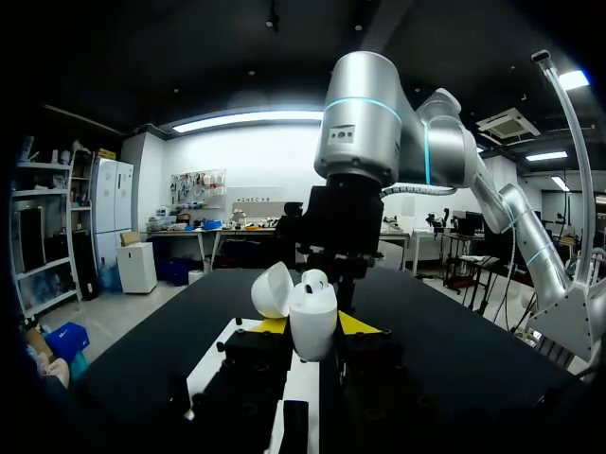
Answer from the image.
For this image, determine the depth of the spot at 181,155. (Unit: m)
2.82 m.
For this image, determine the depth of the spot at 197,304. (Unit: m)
0.38 m.
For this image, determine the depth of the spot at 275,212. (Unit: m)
3.01 m.
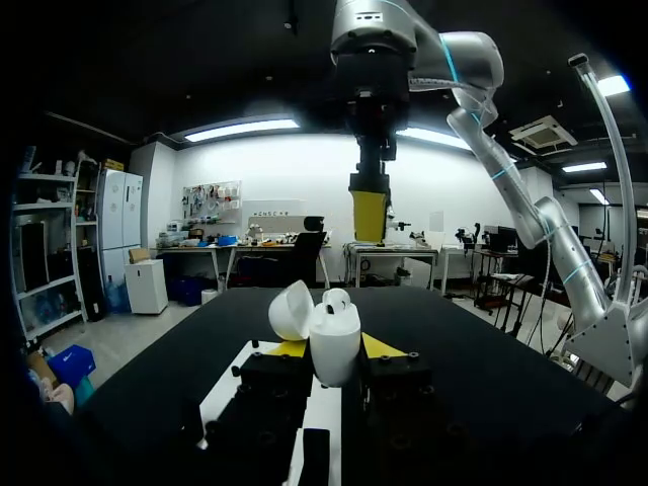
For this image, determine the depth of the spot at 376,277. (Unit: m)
2.96 m.
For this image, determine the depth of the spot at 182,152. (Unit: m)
2.77 m.
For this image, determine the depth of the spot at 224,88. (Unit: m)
2.05 m.
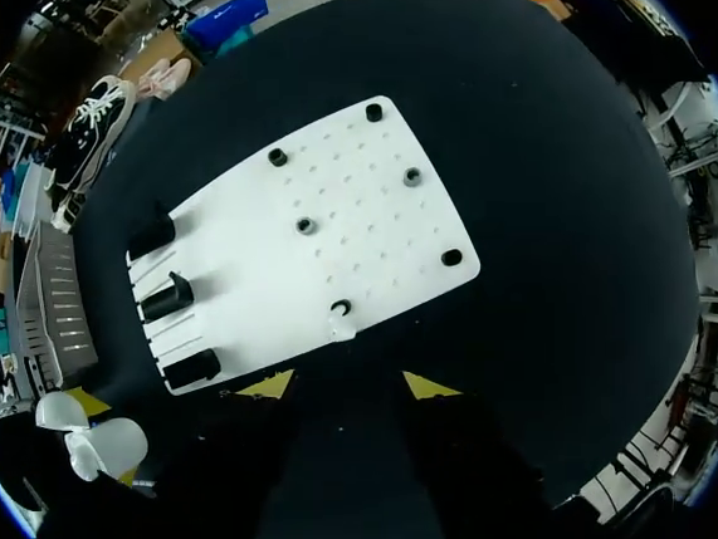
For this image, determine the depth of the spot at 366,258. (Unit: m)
0.18 m.
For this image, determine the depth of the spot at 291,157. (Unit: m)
0.19 m.
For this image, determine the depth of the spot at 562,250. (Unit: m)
0.17 m.
